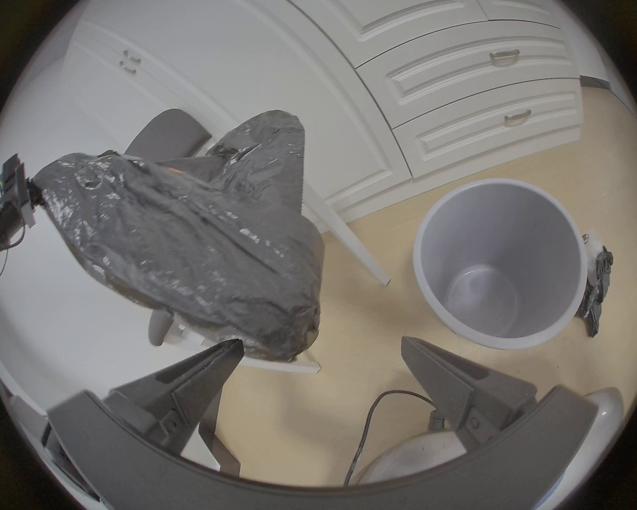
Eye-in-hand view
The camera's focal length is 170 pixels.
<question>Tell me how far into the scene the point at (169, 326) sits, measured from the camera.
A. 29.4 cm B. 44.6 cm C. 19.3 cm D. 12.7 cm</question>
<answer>C</answer>
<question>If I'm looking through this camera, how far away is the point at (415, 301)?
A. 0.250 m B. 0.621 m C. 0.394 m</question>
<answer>C</answer>
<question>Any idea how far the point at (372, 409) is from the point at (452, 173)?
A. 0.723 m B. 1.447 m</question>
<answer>A</answer>
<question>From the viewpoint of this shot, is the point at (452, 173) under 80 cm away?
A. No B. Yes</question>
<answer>B</answer>
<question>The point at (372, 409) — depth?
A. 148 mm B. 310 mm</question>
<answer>B</answer>
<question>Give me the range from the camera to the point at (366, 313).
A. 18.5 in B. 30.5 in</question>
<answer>A</answer>
